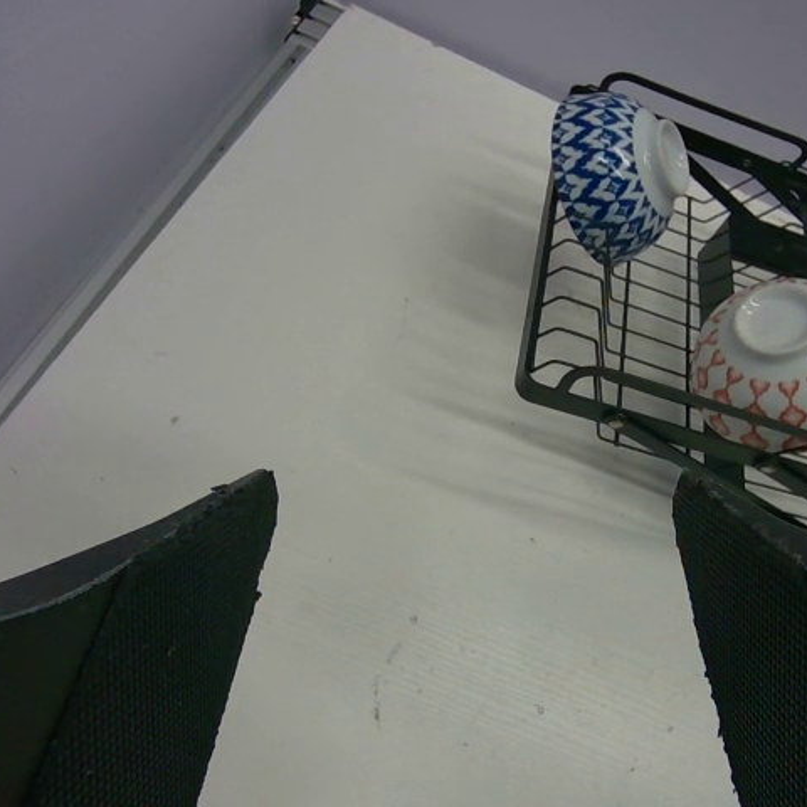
### From the wrist camera view, is the blue bowl seen at column 617, row 150 on the gripper's left side? Reply YES or NO.
NO

### Do you know how far the fingertips are from the red-and-white bowl seen at column 789, row 362, in cm?
27.5 centimeters

### In the direction the gripper is pointing, how far off is the blue bowl seen at column 617, row 150, in cm?
29.5 centimeters

